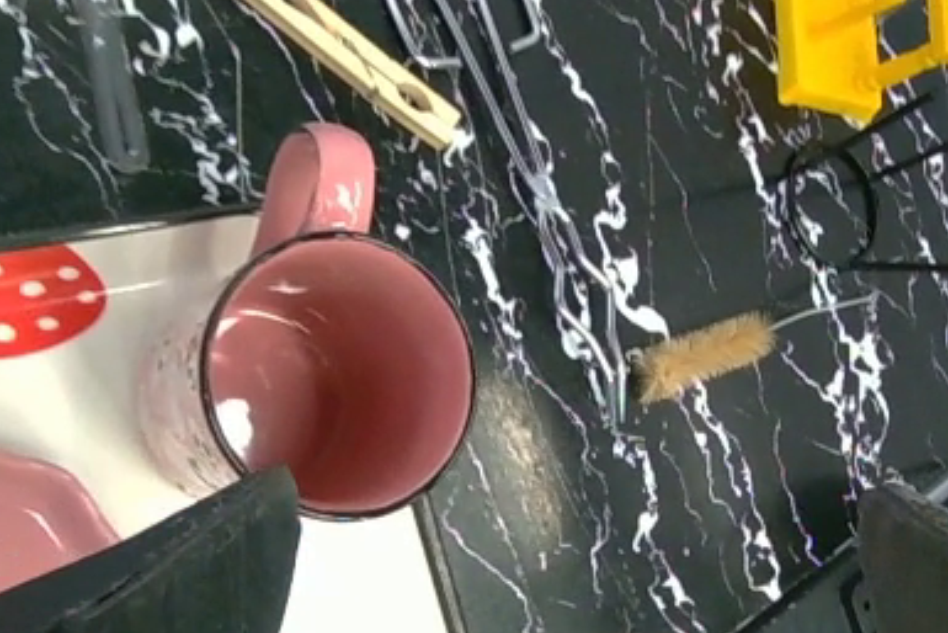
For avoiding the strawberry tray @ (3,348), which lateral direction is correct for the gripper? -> right
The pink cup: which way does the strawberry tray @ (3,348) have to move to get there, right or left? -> right
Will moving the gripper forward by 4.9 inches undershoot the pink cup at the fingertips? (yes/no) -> yes
